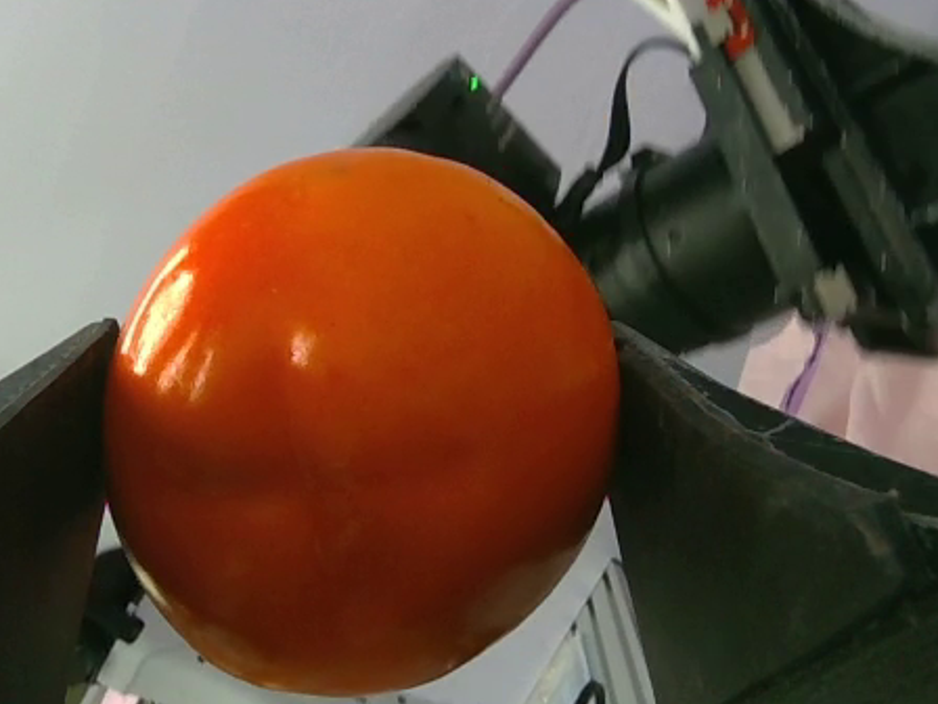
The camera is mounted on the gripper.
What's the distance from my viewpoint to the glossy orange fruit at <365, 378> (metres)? 0.102 metres
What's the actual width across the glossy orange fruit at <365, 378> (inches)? 2.8 inches
